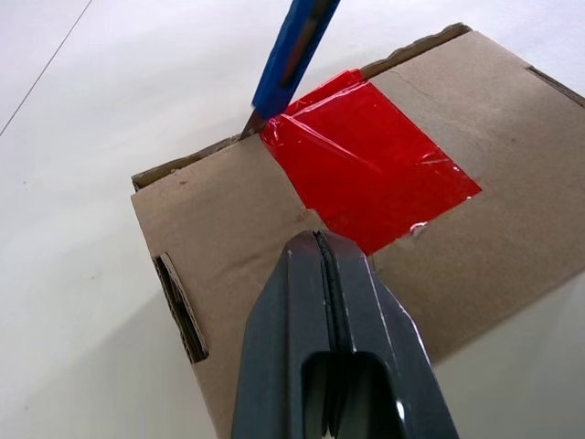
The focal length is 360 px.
Operator: camera to the tape at (x=366, y=164) distance pls
Robot: Its depth is about 11.8 centimetres.
Operator: Please compute the straight-line distance between the tape at (x=366, y=164) and the spot at (x=356, y=266).
Robot: They're about 5.4 centimetres apart.
Operator: The spot at (x=242, y=255) vs the spot at (x=374, y=67), which is nearer the lens?
Robot: The spot at (x=242, y=255) is closest.
Operator: Is the spot at (x=356, y=266) more in the foreground than the spot at (x=522, y=164)?
Robot: Yes.
Operator: Please tell me the depth of the spot at (x=487, y=293) as seen from the camera.
Robot: Roughly 9.0 centimetres.
Operator: Could you work out the distance between the spot at (x=487, y=293) and the spot at (x=242, y=255)?
Robot: Best guess: 6.6 centimetres.
